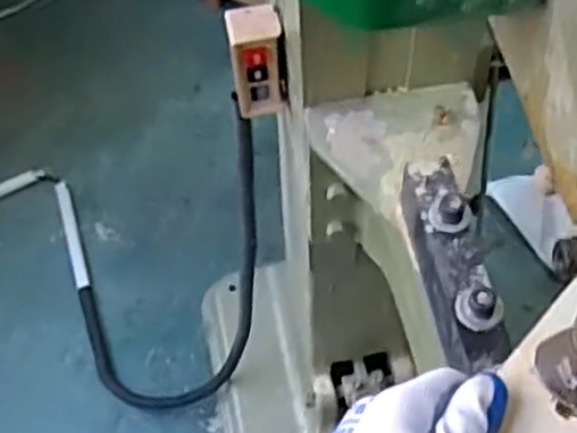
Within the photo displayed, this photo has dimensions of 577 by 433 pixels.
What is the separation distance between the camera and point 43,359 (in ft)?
5.036

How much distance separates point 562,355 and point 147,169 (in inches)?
56.67

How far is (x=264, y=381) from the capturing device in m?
1.435

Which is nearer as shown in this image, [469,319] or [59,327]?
[469,319]

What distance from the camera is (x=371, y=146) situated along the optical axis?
737 mm

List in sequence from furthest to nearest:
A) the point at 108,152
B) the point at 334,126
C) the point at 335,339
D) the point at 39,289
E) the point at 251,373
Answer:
the point at 108,152 → the point at 39,289 → the point at 251,373 → the point at 335,339 → the point at 334,126

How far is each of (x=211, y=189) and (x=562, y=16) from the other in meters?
1.498

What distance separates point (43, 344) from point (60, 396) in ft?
0.370

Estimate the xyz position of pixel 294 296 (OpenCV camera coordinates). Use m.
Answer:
(0.011, 0.141, 1.457)

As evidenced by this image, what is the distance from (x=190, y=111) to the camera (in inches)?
72.51

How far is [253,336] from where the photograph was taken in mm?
1450

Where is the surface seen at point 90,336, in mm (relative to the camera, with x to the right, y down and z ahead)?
(-373, 226, 1546)

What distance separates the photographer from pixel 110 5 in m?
1.837

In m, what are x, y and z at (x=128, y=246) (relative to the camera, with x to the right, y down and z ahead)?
(-0.322, 0.060, 1.666)

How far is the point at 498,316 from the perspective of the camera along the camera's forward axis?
57.4cm

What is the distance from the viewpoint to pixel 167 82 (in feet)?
6.121

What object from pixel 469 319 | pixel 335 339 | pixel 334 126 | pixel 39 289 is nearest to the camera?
pixel 469 319

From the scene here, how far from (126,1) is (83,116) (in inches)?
10.59

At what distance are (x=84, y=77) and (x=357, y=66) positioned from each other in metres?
1.210

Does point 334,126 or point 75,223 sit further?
point 75,223

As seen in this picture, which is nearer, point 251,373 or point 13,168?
point 251,373

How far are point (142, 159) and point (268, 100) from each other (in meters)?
0.969

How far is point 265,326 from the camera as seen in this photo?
1.450m
